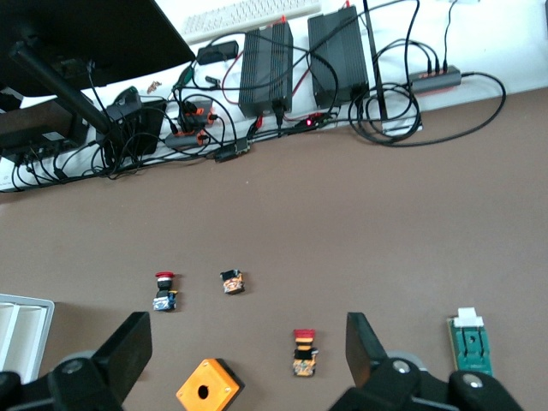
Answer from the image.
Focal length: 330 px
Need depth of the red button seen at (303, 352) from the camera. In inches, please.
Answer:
22.1 inches.
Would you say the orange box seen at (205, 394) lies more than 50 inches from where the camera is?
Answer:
No.
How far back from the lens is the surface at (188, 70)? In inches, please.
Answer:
36.9 inches.
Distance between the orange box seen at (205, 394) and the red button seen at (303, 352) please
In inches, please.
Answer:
7.1 inches.
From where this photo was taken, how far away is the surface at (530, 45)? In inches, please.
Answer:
26.9 inches.
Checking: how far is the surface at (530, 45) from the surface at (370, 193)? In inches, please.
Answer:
18.0 inches.
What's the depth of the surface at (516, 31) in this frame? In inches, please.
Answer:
27.7 inches.
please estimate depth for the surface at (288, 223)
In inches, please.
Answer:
27.2 inches.
